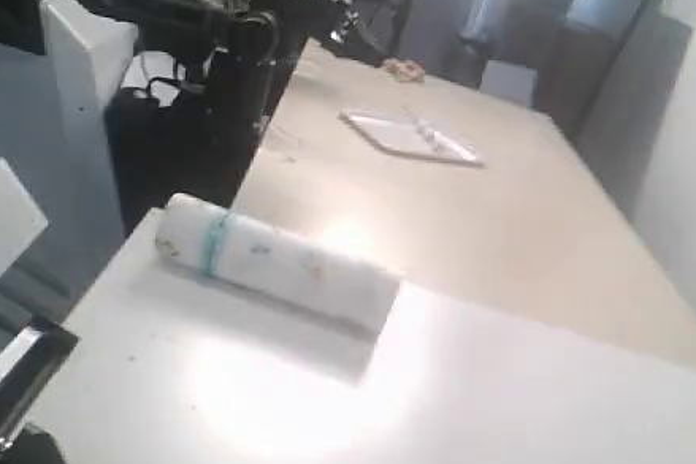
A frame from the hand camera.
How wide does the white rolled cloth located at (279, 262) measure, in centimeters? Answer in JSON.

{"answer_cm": 6.6}

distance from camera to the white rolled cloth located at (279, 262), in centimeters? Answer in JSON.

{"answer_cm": 76.2}

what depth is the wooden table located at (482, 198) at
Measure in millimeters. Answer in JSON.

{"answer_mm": 1337}

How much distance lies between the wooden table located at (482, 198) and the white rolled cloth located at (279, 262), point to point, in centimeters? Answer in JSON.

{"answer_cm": 67.7}

